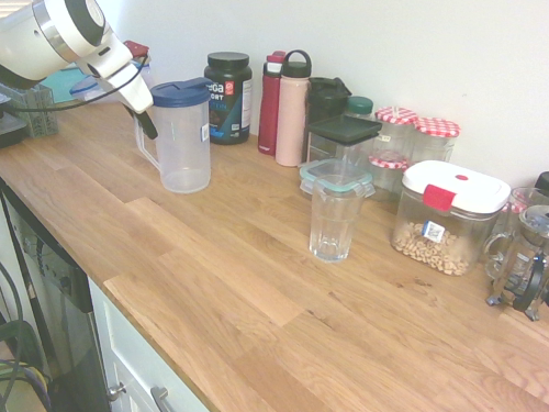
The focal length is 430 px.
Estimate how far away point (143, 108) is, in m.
0.732
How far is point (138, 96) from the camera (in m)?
0.719
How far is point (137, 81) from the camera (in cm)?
71.0
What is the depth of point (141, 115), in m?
0.820
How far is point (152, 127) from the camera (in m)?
0.851
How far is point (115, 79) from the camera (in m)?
0.700
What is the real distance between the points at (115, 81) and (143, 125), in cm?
14.6
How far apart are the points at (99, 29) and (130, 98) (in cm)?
12.5
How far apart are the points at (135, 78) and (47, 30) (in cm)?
15.5
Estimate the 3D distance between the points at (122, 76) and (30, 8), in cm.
16.0
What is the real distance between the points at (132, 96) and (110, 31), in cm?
11.6
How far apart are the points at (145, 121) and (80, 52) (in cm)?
22.5
